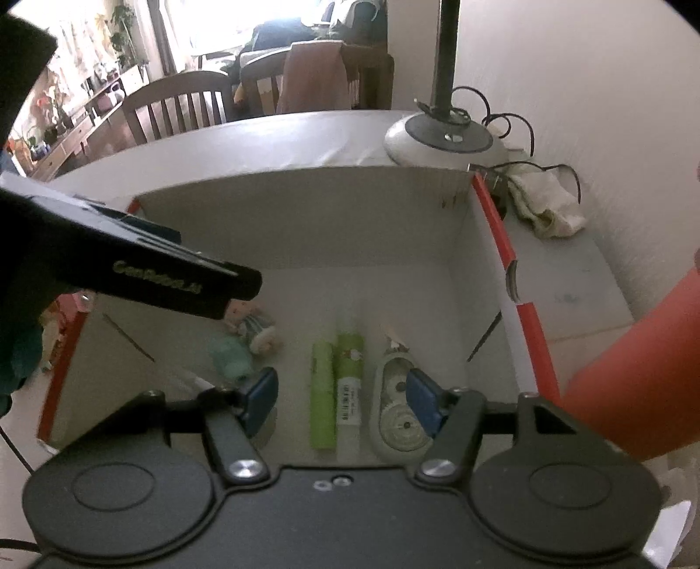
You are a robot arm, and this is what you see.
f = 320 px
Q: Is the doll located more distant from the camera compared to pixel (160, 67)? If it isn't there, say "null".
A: No.
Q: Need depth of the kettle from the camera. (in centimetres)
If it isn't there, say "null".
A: null
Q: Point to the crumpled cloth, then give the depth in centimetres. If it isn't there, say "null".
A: (546, 205), 33.6 cm
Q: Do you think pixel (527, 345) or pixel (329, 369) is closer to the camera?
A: Pixel (527, 345).
